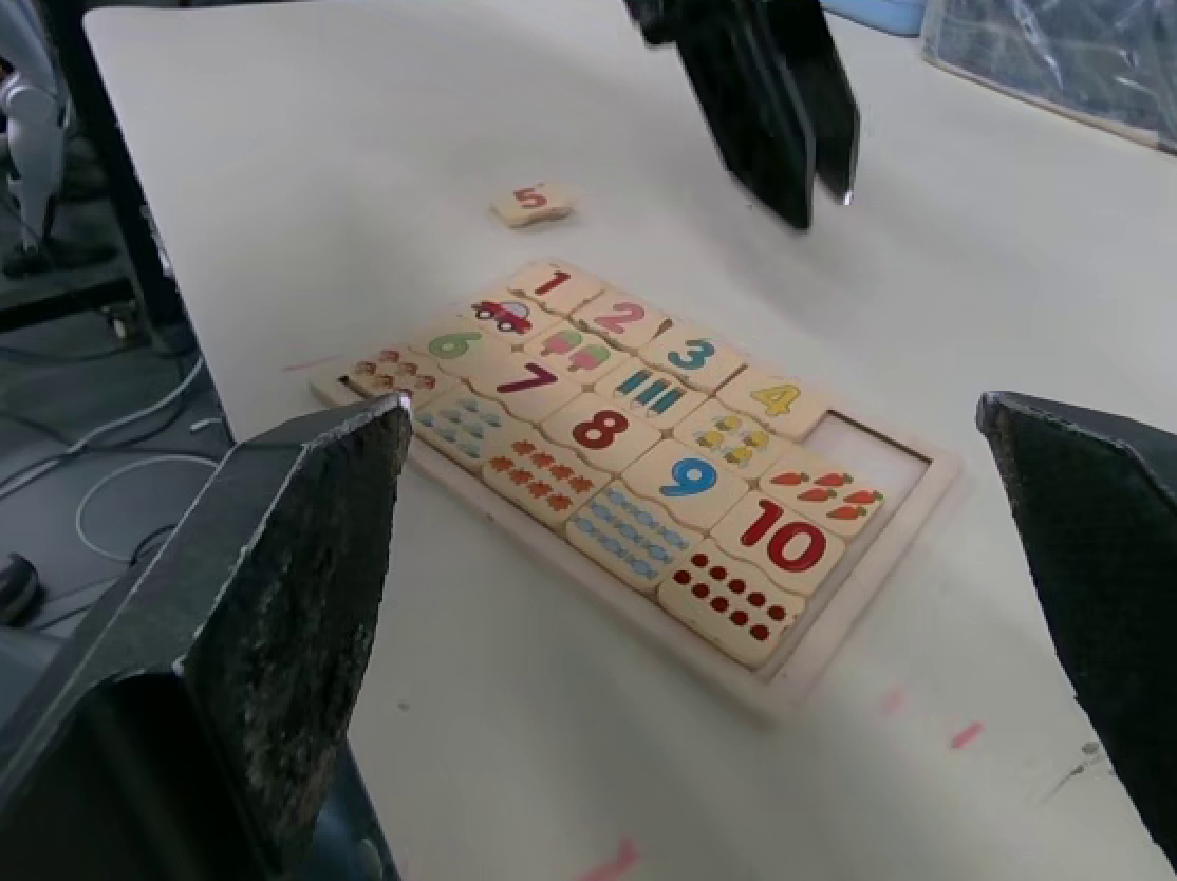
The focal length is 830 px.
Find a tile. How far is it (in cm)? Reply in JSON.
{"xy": [717, 594], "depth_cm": 24.0}
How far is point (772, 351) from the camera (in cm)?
33.7
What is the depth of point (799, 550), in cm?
25.3
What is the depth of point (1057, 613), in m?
0.09
